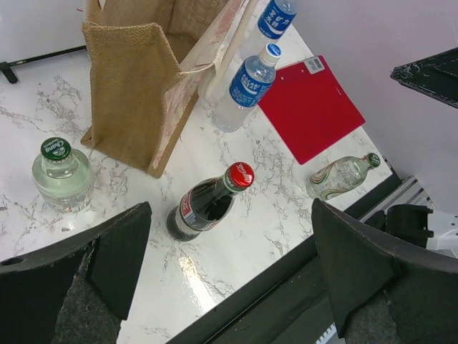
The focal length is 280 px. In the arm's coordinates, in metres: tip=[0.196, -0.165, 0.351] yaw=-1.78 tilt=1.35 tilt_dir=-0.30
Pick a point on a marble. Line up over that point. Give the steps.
Marble: at (187, 277)
Going straight down, the gripper lands at: (147, 274)
Offset right in the image ≈ 0.063 m
Offset up in the image ≈ -0.001 m
Image right, in the arm's axes = (cos(yaw), sin(yaw)) = (cos(-1.78), sin(-1.78)) = (-0.208, -0.978)
Image up, in the arm's axes = (-sin(yaw), cos(yaw)) = (0.978, -0.208)
Move = offset right · image right + offset up · image up = 0.063 · (-0.208, -0.978) + (-0.001) · (0.978, -0.208) = (-0.014, -0.061) m
New position = tip + move = (0.196, -0.165) + (-0.014, -0.061) = (0.182, -0.226) m
Length of the move = √((-0.014)² + (-0.061)²) = 0.063 m
Lined up before the move (within 0.02 m)? 0.063 ≥ 0.02, so no
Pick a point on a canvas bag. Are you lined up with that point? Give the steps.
Canvas bag: at (154, 49)
Going straight down, the gripper lands at: (147, 274)
Offset right in the image ≈ -0.050 m, ignoring height (the point only appears right of the landing spot because of the viewpoint)
Offset up in the image ≈ 0.205 m
Image right, in the arm's axes = (cos(yaw), sin(yaw)) = (cos(-1.78), sin(-1.78)) = (-0.208, -0.978)
Image up, in the arm's axes = (-sin(yaw), cos(yaw)) = (0.978, -0.208)
Move = offset right · image right + offset up · image up = -0.050 · (-0.208, -0.978) + 0.205 · (0.978, -0.208) = (0.211, 0.006) m
New position = tip + move = (0.196, -0.165) + (0.211, 0.006) = (0.407, -0.159) m
Length of the move = √(0.211² + 0.006²) = 0.211 m
Lined up (within 0.02 m)? 0.211 ≥ 0.02, so no
